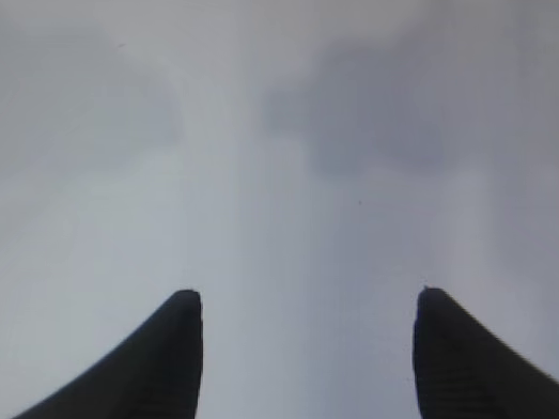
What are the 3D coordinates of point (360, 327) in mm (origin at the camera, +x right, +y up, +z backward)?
(40, -59, -263)

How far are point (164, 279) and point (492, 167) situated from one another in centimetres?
17.1

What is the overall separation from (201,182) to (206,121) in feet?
0.094

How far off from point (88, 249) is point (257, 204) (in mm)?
79

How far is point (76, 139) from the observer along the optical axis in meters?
0.240

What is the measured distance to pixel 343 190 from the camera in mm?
256

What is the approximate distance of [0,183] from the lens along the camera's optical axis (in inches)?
9.40

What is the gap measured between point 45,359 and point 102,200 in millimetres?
77

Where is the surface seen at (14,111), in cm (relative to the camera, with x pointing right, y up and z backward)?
(-11.6, 4.3, -23.6)

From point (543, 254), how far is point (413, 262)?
7.0cm

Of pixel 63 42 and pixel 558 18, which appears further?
pixel 558 18

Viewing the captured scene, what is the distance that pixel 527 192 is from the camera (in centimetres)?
26.7

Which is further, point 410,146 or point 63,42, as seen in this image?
point 410,146

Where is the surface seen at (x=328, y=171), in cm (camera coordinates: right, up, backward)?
(2.4, 1.8, -25.4)

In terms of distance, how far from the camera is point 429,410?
0.109m

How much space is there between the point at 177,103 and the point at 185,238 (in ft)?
0.207

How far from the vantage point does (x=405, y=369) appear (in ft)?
0.877

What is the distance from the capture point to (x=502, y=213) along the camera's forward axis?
0.266 meters

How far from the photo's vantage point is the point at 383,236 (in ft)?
0.853

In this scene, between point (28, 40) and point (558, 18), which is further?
point (558, 18)

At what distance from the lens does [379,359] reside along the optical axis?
0.265m
